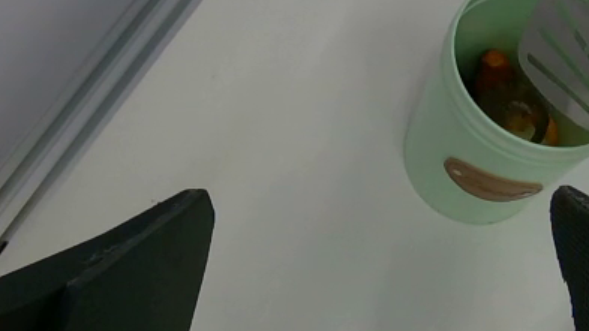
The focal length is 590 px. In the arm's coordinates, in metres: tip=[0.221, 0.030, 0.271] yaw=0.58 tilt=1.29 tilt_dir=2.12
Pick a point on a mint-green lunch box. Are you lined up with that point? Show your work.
Mint-green lunch box: pixel (483, 159)
Spot straight below the gripper: (334, 313)
Offset right in the picture ≈ 0.072 m
Offset up in the picture ≈ 0.068 m
Picture right, in the arm's axes = (cos(yaw), sin(yaw)) = (cos(0.58), sin(0.58)) = (0.836, 0.548)
Picture up, in the arm's axes = (-sin(yaw), cos(yaw)) = (-0.548, 0.836)
Move = offset right × picture right + offset up × picture up = 0.072 × (0.836, 0.548) + 0.068 × (-0.548, 0.836) = (0.023, 0.096) m
Goal = tip + move = (0.221, 0.030) + (0.023, 0.096) = (0.244, 0.126) m
Length of the move = √(0.023² + 0.096²) = 0.099 m
Lined up (within 0.02 m)? 0.099 ≥ 0.02, so no
